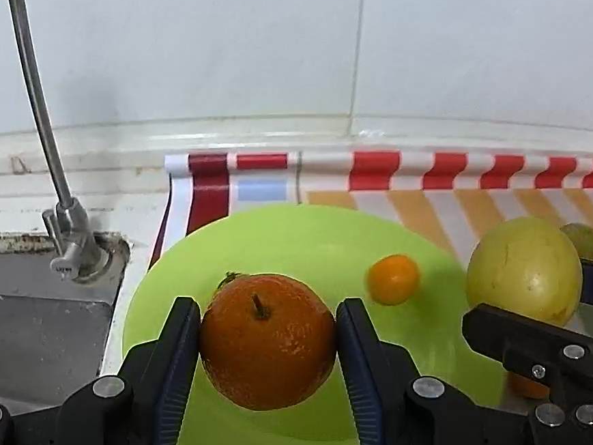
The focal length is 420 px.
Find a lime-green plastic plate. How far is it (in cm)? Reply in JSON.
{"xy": [319, 236], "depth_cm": 29.4}
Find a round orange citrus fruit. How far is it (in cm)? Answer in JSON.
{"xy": [266, 339], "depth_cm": 10.1}
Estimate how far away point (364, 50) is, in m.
0.310
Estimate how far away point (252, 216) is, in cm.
30.0
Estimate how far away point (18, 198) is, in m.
0.351
